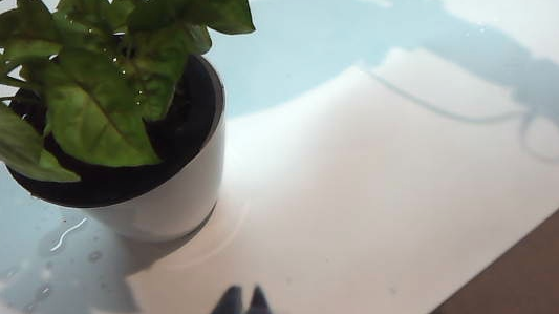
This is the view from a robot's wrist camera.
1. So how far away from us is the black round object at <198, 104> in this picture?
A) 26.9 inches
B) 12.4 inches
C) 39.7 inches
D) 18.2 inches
B)
